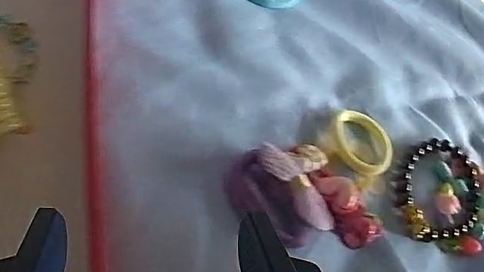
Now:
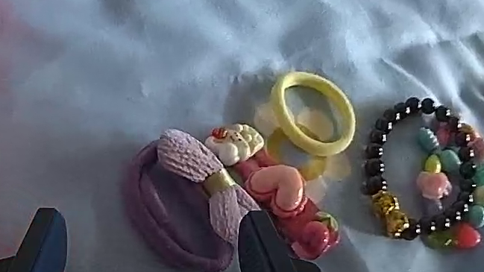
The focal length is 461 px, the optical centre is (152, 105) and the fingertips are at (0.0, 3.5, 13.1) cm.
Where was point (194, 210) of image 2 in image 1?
[278, 203]
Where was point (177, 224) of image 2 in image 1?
[269, 211]
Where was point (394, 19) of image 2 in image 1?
[421, 75]
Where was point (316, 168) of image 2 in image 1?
[362, 183]
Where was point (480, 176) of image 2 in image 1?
[482, 201]
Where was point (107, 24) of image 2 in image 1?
[208, 57]
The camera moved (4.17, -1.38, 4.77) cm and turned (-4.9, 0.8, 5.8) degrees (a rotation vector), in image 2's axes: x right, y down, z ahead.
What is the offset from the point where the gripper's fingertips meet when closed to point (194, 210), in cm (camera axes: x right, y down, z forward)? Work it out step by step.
Match in image 1: (278, 203)
Lens distortion: too large to triangulate
Depth ≈ 14.0 cm
Right of the camera = (x - centre x) * depth / focal length = (194 - 152) * 14.0 / 461 = 1.3 cm
Down from the camera = (y - centre y) * depth / focal length = (210 - 105) * 14.0 / 461 = 3.2 cm
From the fingertips = (right, down, depth) - fingertips = (1.3, 3.2, 14.0) - (0.0, 3.5, 13.1) = (1.3, -0.3, 0.9) cm
Is that point where the fingertips would close? maybe
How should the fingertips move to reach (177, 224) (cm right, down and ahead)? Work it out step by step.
Match in image 1: (269, 211)
Lens distortion: too large to triangulate
Depth ≈ 13.8 cm
Right of the camera = (x - centre x) * depth / focal length = (177 - 152) * 13.8 / 461 = 0.7 cm
Down from the camera = (y - centre y) * depth / focal length = (224 - 105) * 13.8 / 461 = 3.6 cm
From the fingertips = (right, down, depth) - fingertips = (0.7, 3.6, 13.8) - (0.0, 3.5, 13.1) = (0.7, 0.1, 0.7) cm
Is that point where the fingertips would close? maybe
